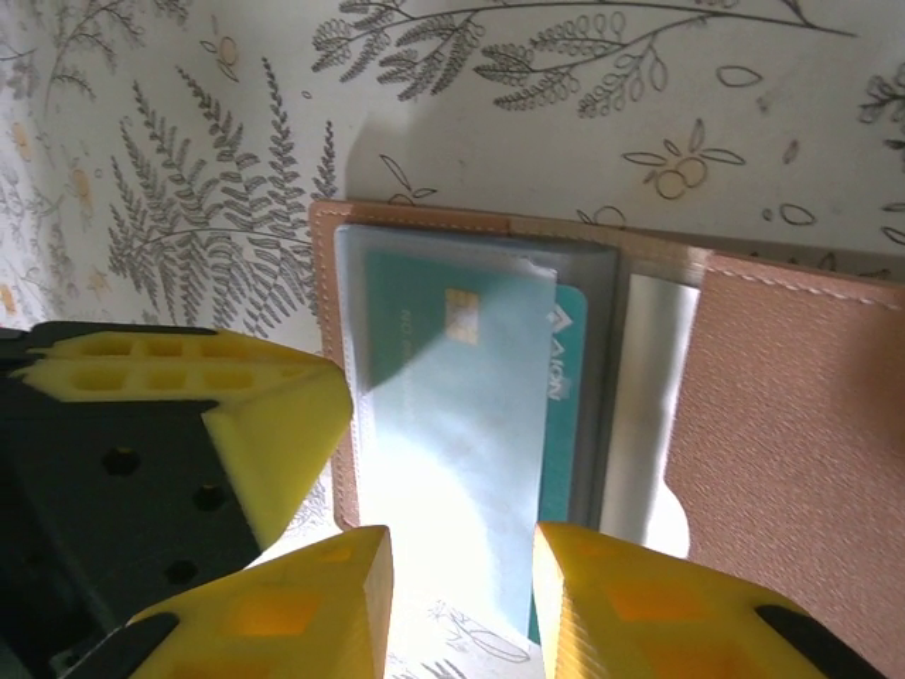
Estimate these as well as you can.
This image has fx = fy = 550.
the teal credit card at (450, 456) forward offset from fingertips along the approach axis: 35mm
